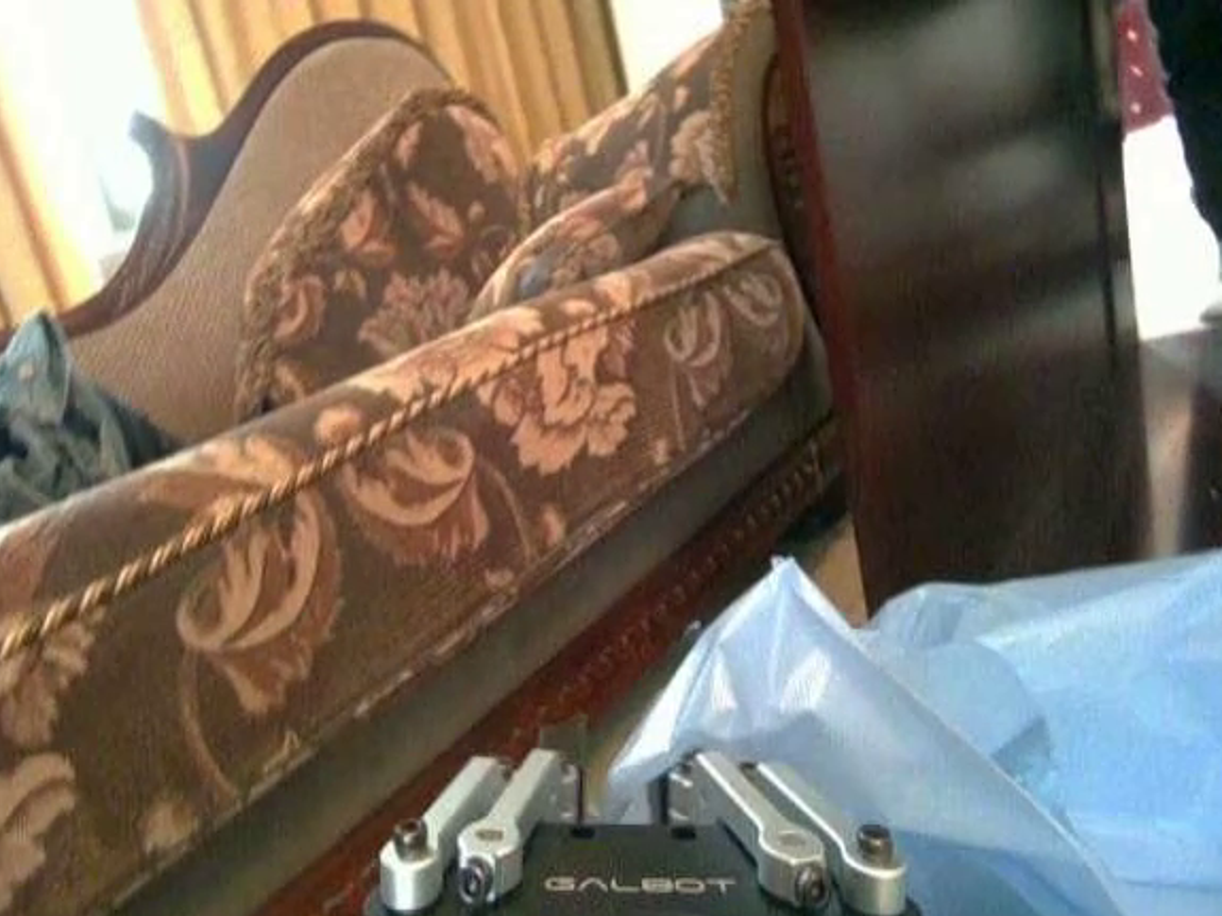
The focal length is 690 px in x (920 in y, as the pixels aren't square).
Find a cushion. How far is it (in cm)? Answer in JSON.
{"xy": [377, 264], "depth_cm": 133.2}
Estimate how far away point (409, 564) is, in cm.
63.9
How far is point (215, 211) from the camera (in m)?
1.46
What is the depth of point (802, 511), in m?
1.20
